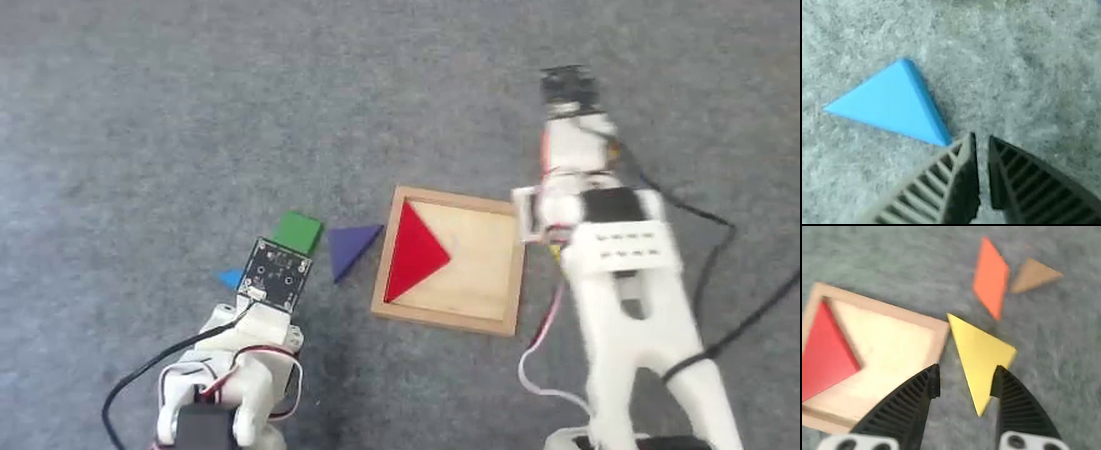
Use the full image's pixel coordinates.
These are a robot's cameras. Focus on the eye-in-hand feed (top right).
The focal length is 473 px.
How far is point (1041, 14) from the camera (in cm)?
16.1
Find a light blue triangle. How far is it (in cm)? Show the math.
Location: (889, 103)
Endpoints: (886, 129), (907, 59)
Apparent size = sqrt((907 - 886)^2 + (129 - 59)^2) = 73 px
Real size: about 2.5 cm
Distance from the camera = focal length * real size / apparent size = 473 * 2.5 / 73 = 16.2 cm
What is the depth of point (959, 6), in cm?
16.9
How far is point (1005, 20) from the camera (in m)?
0.164
